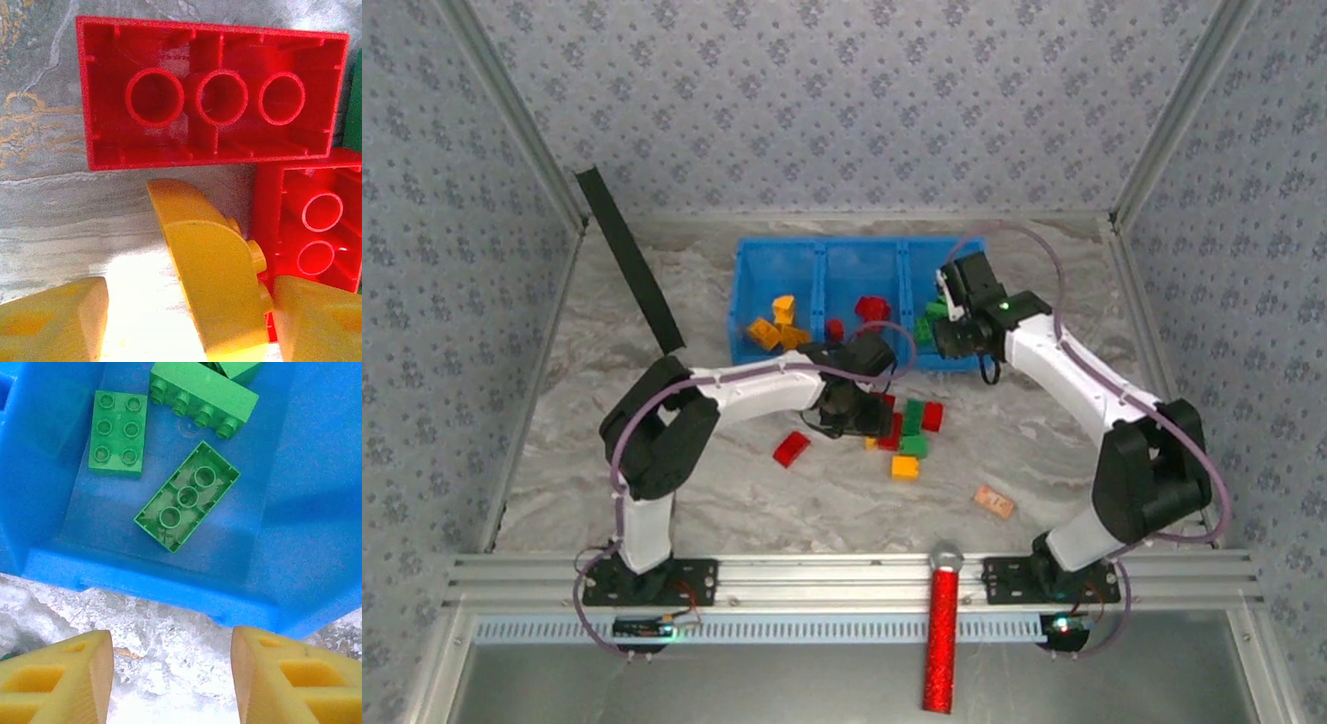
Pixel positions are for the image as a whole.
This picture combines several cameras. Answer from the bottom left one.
| required lateral move for the blue bin at pixel x=323, y=483 | right |
| in-hand camera vertical offset from the tool axis to the blue bin at pixel x=323, y=483 (cm; count down as positive) | -2.0 |
| the blue bin at pixel x=323, y=483 offset from fingertips along pointing direction (cm) | 7.8 |
